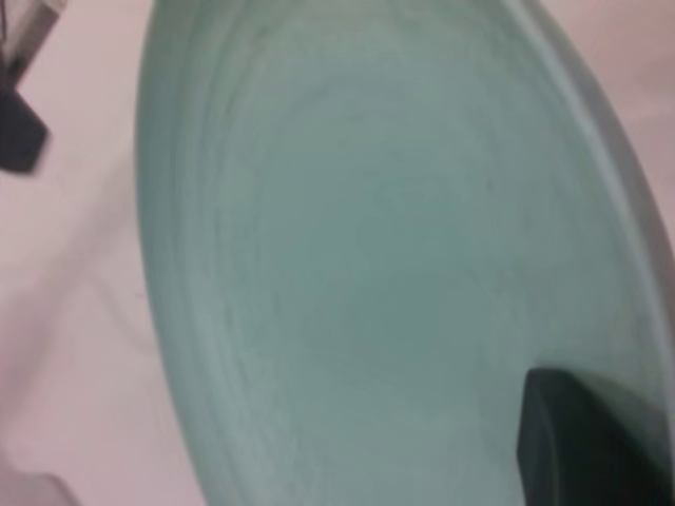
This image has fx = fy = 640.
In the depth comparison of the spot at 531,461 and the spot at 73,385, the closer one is the spot at 531,461.
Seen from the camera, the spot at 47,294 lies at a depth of 524 millimeters.
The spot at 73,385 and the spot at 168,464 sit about 119 millimeters from each other.
